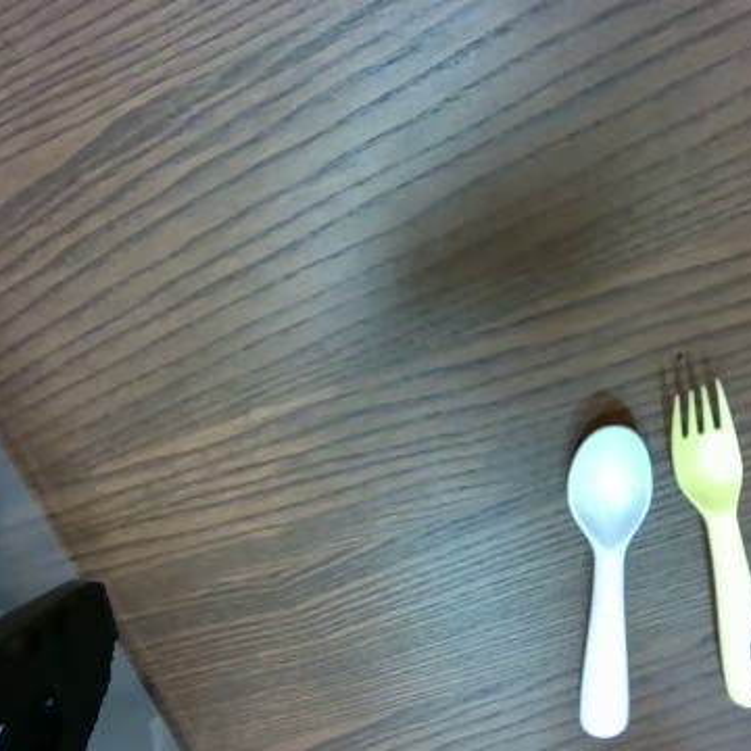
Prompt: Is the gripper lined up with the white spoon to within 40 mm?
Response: no

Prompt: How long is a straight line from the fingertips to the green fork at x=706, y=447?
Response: 195 mm

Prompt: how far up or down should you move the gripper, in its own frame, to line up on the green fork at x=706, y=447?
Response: down by 62 mm

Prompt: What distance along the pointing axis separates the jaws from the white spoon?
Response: 149 mm

